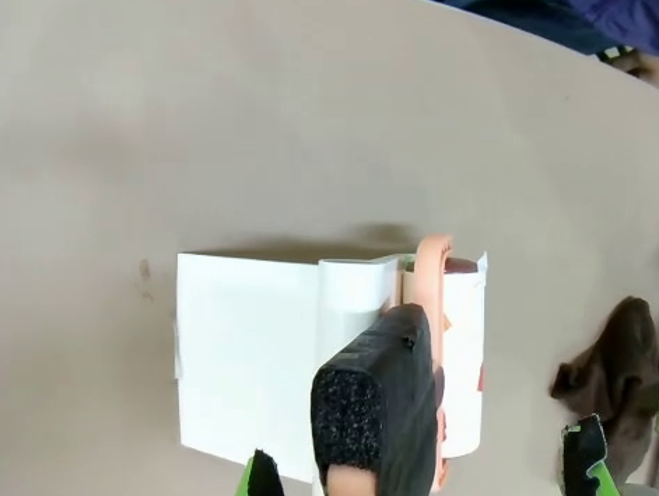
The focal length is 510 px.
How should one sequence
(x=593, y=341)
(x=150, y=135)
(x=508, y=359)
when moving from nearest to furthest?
(x=150, y=135) → (x=508, y=359) → (x=593, y=341)

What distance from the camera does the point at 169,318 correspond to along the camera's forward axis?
25.2 cm

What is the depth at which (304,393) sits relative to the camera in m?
0.217

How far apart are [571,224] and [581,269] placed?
3.7 cm

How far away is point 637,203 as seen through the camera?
0.380 metres

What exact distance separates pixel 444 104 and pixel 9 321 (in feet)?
0.907

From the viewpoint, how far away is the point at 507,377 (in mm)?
336

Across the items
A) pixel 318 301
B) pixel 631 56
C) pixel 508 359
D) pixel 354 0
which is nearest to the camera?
pixel 318 301

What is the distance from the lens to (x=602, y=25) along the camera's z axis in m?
0.349

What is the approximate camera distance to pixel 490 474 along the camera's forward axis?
13.32 inches

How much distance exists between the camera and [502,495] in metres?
0.345

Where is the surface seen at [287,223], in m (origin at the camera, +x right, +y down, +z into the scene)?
(-0.023, -0.013, 0.272)

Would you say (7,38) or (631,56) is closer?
(7,38)

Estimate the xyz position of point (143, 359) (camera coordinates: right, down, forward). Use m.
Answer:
(-0.097, 0.056, 0.248)

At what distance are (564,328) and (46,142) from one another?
0.363 meters

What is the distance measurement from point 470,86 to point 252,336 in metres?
0.208

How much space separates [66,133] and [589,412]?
41.2 cm

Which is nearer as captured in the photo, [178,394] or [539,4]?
[178,394]

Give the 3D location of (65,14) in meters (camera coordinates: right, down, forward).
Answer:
(-0.138, -0.122, 0.220)

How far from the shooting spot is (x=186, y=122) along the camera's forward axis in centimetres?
24.9

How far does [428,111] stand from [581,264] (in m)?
0.172

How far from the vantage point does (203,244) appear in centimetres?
25.7

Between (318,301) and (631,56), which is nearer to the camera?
(318,301)
